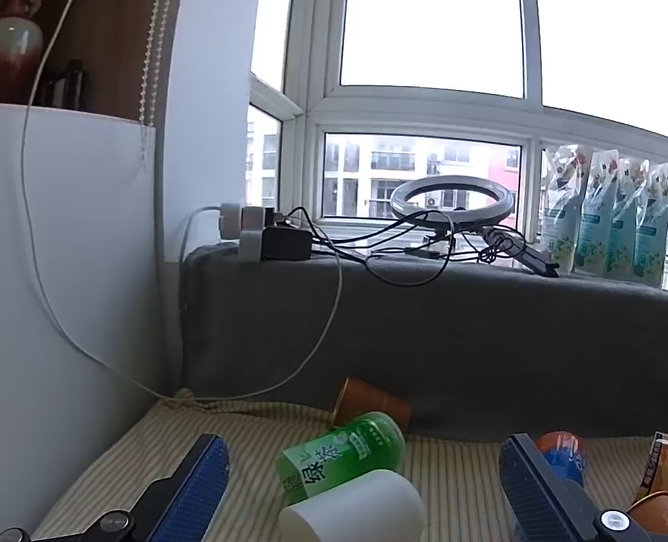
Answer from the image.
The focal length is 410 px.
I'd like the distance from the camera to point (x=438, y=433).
About 18.6 in.
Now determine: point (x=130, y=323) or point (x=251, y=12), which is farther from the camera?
Point (x=251, y=12).
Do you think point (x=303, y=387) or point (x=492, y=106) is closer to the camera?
Point (x=303, y=387).
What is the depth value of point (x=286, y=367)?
About 20.2 in.
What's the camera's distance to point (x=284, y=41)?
About 45.3 in.
